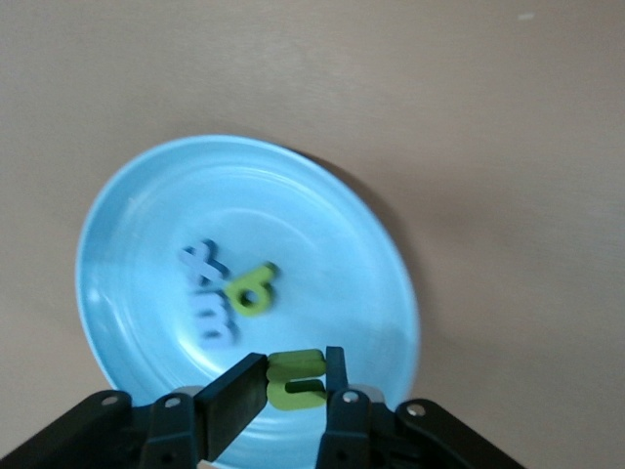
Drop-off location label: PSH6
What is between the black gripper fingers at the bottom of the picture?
It is a green, letter-shaped piece with curved edges.
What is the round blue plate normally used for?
It is normally used for holding or serving food.
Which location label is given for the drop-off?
The drop-off location label is PSH6.
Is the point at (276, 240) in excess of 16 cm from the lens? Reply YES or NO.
YES
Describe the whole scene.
A light blue plate sits on a plain beige surface with a few small blue and green letters on it. A black gripper reaches in from the bottom, with another green letter-shaped piece between its fingers.
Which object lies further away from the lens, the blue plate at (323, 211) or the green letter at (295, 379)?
The blue plate
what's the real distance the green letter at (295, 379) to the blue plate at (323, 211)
Roughly 8.4 cm
